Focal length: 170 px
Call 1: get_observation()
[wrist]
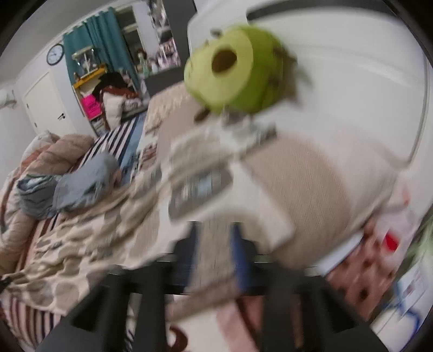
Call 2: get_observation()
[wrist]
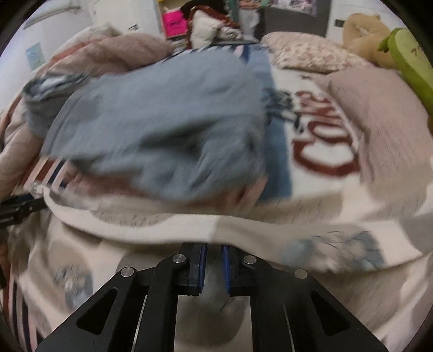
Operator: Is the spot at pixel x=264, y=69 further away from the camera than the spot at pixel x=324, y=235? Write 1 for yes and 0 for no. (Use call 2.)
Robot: 1
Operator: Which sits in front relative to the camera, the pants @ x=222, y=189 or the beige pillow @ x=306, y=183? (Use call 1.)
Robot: The beige pillow
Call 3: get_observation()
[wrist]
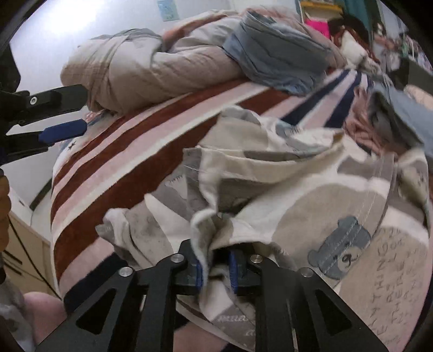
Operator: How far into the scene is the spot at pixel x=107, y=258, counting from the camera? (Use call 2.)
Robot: 124 millimeters
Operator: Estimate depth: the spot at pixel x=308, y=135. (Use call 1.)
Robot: 213 millimeters
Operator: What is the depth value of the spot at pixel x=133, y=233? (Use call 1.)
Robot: 305 millimeters
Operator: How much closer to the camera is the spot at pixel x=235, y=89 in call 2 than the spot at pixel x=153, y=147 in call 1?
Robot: 491 millimeters
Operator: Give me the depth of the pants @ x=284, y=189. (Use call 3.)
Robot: 121 millimeters
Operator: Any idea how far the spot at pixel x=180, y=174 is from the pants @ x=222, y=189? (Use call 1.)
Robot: 92 millimeters
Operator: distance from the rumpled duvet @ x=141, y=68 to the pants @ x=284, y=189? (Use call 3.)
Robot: 390 millimeters
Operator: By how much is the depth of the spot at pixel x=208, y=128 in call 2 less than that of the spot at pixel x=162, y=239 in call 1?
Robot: 104 millimeters
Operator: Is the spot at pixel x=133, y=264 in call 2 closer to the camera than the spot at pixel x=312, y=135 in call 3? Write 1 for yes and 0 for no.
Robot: 1
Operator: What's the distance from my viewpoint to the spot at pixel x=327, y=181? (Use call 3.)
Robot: 118 millimeters
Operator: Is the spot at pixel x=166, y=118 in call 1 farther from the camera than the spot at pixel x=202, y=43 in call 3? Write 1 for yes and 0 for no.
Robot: 1
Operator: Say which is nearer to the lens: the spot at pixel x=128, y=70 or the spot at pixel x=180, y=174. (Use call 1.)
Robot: The spot at pixel x=180, y=174
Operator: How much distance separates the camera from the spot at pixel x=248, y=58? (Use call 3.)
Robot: 336 millimeters
